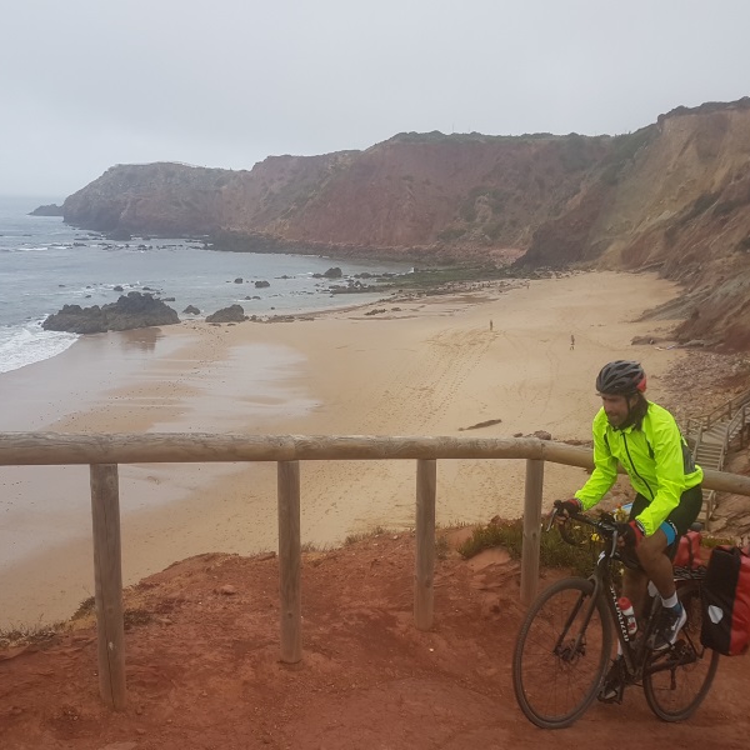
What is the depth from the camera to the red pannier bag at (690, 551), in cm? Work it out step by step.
Edges: (691, 529), (691, 567)
Physical span across the view ≈ 20.2 cm
Apparent span = 567 - 529 = 38 px
Focal length ≈ 790 px
Depth = focal length * physical span / apparent span = 790 * 20.2 / 38 = 419.9 cm
